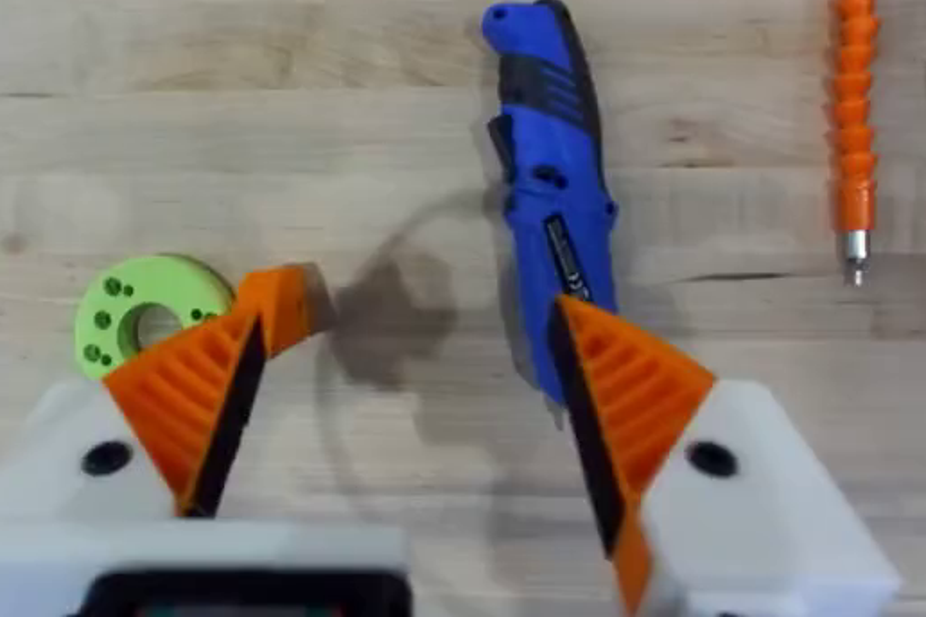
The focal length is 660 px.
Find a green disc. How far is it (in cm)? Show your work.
Location: (169, 282)
Opposite edges: (75, 338), (209, 269)
Size in the image = √((209 − 75)² + (338 − 269)²) = 151 px
True size ≈ 8.3 cm
Distance = focal length × true size ÷ size in the image = 660 × 8.3 ÷ 151 = 36.3 cm
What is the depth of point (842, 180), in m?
0.339
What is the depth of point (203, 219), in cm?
37.0
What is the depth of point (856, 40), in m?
0.329
